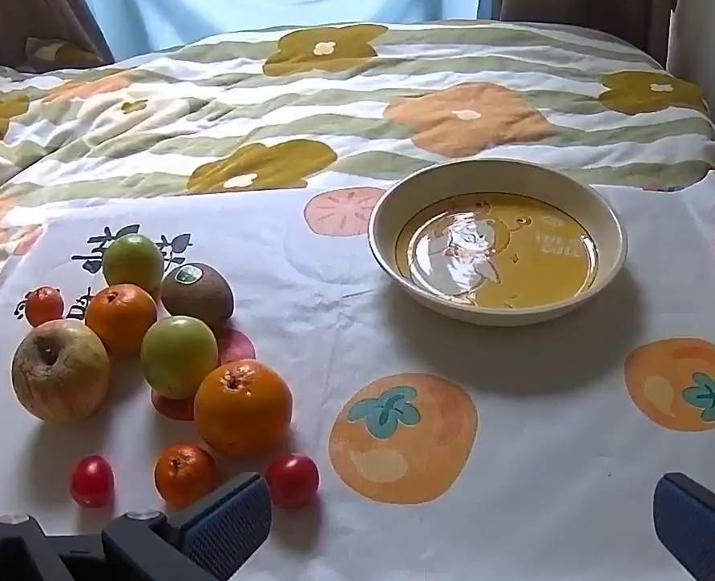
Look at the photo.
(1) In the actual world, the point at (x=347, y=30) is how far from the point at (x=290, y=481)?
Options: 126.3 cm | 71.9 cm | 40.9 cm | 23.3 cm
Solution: 126.3 cm
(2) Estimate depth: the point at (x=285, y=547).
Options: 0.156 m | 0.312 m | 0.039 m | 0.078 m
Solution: 0.312 m
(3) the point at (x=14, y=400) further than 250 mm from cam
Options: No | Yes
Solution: Yes
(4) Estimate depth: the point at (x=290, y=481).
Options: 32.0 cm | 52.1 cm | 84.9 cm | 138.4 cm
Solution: 32.0 cm
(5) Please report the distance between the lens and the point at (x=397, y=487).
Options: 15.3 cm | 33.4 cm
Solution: 33.4 cm
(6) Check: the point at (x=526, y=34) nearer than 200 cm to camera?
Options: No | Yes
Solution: Yes
